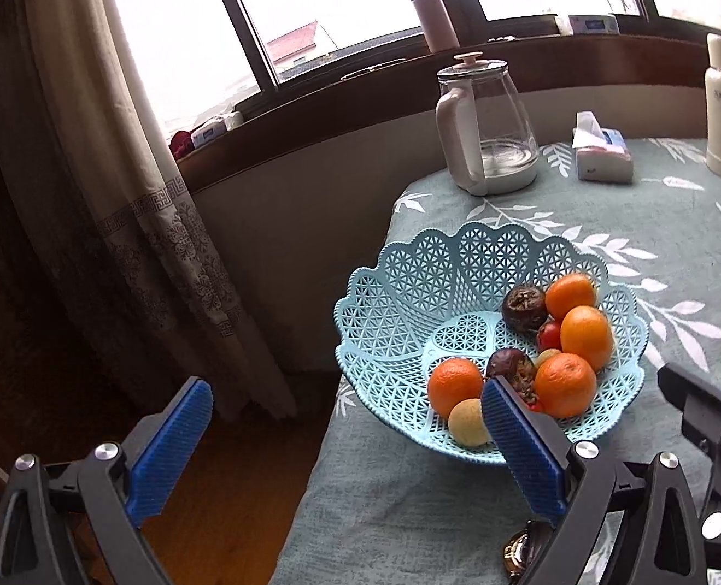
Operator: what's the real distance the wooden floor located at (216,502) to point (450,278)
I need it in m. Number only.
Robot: 1.117
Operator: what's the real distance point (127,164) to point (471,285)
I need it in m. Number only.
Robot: 0.860
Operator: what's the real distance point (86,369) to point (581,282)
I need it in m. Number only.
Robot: 1.647
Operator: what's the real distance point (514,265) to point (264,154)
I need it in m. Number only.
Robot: 0.662
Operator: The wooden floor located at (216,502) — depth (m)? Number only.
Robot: 0.909
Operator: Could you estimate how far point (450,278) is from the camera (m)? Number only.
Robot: 0.286
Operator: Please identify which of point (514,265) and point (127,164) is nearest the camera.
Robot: point (514,265)
